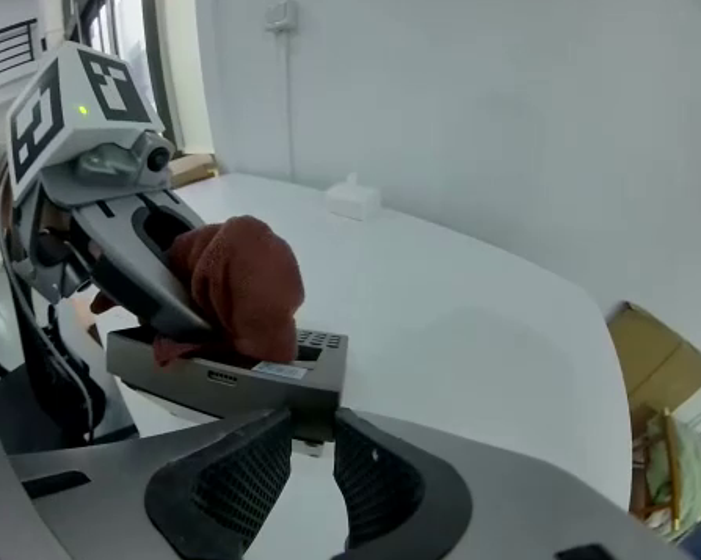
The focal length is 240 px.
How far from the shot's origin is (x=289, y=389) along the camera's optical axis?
10.0cm

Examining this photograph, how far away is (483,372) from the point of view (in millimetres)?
239

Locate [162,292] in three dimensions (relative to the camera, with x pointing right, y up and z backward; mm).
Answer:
(-90, -5, -93)

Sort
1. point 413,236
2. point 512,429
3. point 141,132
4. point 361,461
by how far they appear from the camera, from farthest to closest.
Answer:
point 413,236 → point 512,429 → point 141,132 → point 361,461

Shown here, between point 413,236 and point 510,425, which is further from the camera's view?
point 413,236

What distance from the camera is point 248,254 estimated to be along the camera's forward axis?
10.6 cm

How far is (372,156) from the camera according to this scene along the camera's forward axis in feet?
1.901

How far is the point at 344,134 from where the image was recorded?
57.9 cm

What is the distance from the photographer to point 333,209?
1.675ft

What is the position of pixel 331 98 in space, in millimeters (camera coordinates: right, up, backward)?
(-34, 474, -538)

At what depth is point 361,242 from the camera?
0.430 meters

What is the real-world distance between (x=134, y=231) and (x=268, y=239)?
78mm

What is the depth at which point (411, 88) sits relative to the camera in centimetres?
45.7

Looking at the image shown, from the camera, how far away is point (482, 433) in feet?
0.609

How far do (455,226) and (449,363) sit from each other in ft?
1.410

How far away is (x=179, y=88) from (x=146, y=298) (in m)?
1.807

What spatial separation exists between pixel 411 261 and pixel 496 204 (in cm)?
30.3

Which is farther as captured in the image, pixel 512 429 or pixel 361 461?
pixel 512 429

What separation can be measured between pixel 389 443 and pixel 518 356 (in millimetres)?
268

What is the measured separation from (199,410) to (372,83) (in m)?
0.674

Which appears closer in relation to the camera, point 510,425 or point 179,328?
point 179,328

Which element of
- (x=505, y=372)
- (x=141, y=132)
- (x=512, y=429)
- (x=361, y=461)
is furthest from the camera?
(x=505, y=372)

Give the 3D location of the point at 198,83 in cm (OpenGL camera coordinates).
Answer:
(-81.4, 115.4, -97.0)
